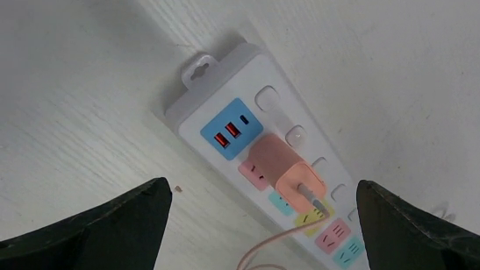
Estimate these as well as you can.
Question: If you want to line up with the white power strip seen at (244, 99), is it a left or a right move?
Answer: Left

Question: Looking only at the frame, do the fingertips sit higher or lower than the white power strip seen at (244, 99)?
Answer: Lower

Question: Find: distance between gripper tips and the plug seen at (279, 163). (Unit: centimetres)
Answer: 7 cm

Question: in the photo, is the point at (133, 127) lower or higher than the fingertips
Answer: Higher

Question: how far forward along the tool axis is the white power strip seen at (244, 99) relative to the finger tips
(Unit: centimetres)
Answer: 9 cm

